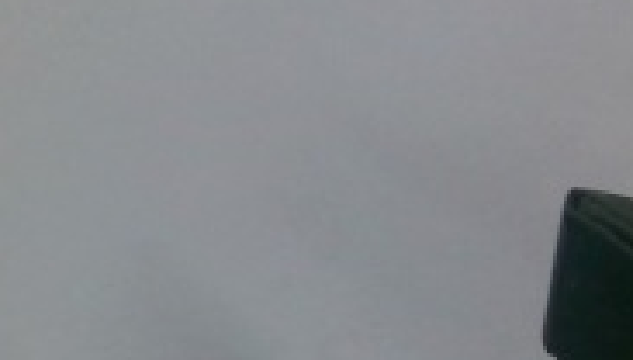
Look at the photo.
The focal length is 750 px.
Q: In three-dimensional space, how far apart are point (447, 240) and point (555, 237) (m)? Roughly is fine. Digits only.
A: 0.02
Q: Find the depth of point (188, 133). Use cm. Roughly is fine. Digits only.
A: 19
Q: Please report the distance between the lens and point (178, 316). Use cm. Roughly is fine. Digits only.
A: 15
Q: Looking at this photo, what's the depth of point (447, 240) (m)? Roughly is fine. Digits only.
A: 0.17
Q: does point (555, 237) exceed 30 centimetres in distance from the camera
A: No
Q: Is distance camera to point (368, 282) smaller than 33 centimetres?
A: Yes
